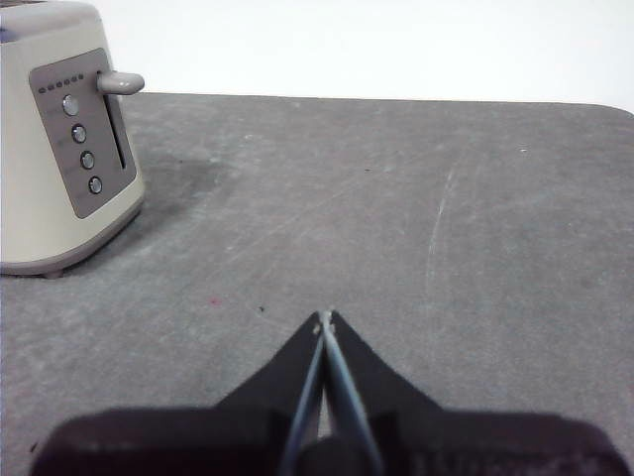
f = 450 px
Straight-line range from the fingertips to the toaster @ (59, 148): 28.1 centimetres.
